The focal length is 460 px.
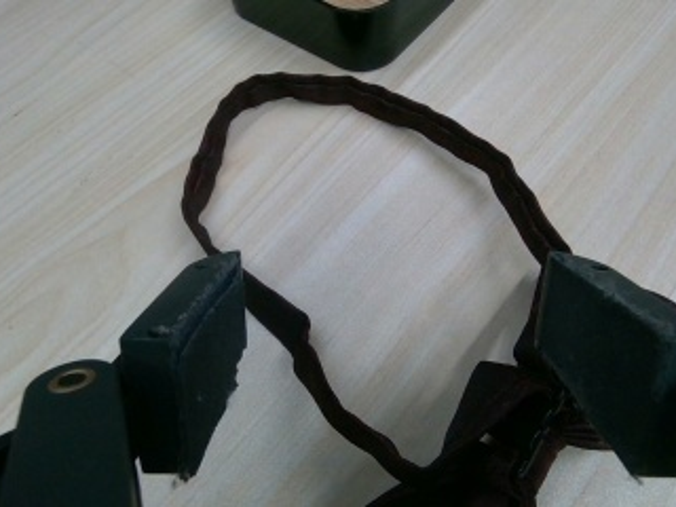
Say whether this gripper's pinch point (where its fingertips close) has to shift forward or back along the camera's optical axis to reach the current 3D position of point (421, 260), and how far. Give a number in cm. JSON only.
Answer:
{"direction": "forward", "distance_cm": 4.7}

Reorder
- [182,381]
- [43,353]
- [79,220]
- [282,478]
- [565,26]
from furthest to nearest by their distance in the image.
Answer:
[565,26]
[79,220]
[43,353]
[282,478]
[182,381]

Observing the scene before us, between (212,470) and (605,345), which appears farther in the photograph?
(212,470)

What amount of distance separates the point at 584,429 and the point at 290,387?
83mm

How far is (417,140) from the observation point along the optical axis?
0.600 ft

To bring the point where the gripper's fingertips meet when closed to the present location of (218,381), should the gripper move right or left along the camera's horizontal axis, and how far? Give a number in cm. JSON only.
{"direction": "left", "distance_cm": 3.5}

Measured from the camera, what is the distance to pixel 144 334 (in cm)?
6.8

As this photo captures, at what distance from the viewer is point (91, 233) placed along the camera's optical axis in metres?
0.178

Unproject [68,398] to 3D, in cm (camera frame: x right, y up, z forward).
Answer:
(-3.7, -2.0, 6.3)

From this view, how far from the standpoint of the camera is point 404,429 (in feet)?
0.448

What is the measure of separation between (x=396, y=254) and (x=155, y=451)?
0.352 ft

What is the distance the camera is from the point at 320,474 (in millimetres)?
133

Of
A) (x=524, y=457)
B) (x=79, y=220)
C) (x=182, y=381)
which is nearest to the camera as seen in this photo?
(x=182, y=381)

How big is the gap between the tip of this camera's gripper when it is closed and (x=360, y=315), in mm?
43

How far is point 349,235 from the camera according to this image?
0.167 meters

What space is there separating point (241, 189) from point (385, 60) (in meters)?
0.086

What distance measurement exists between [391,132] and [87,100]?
0.139m

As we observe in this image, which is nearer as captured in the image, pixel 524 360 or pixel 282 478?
pixel 524 360

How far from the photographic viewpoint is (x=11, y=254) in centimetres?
17.7

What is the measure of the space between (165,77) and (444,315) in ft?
0.541

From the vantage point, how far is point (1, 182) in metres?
0.194

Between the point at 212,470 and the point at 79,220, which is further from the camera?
the point at 79,220

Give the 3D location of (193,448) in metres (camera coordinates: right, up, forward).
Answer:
(-0.023, -0.031, 0.074)

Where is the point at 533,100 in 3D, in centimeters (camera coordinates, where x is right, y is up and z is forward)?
(8.1, 6.3, 18.6)

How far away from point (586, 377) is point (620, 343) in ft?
0.038

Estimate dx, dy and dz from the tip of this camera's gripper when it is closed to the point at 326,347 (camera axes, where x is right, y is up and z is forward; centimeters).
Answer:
(-1.7, -2.3, 3.7)

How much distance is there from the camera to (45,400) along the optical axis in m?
0.063
